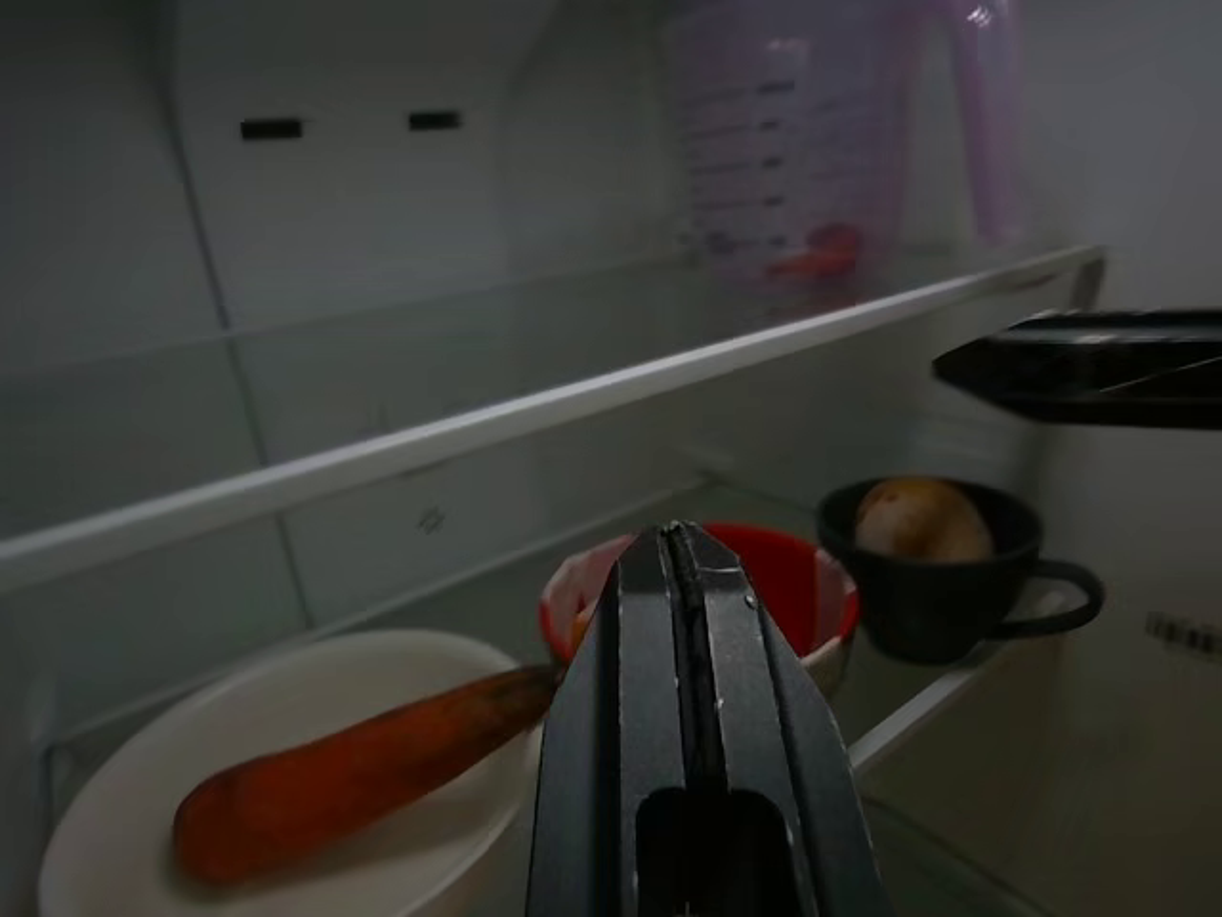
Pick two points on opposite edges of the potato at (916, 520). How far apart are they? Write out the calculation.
True span ≈ 5.8 cm
Endpoints: (856, 520), (984, 520)
Span in pixels = 984 − 856 = 128 px
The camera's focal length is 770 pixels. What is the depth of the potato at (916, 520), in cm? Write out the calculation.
Depth = focal length × true span / span in pixels = 770 × 5.8 / 128 = 34.9 cm
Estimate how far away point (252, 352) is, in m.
0.399
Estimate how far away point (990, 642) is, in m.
0.356
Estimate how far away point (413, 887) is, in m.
0.255
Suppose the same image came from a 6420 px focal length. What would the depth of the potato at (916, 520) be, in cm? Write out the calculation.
Depth = focal length × true span / span in pixels = 6420 × 5.8 / 128 = 290.9 cm
